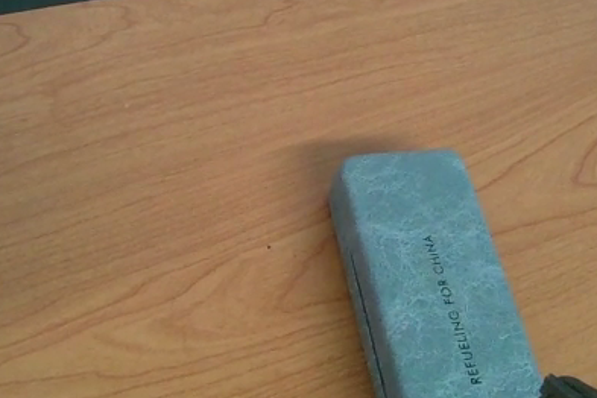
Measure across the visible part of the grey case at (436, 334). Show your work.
True size ≈ 6.9 cm
Endpoints: (366, 352), (518, 315)
Apparent size = sqrt((518 - 366)^2 + (352 - 315)^2) = 156 px
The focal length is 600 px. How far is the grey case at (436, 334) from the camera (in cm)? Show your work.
Depth = focal length * true size / apparent size = 600 * 6.9 / 156 = 26.5 cm
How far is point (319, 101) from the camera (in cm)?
34.0
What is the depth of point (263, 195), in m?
0.305
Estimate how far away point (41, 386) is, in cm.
24.6
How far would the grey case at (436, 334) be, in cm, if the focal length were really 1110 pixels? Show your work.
Depth = focal length * true size / apparent size = 1110 * 6.9 / 156 = 49.1 cm
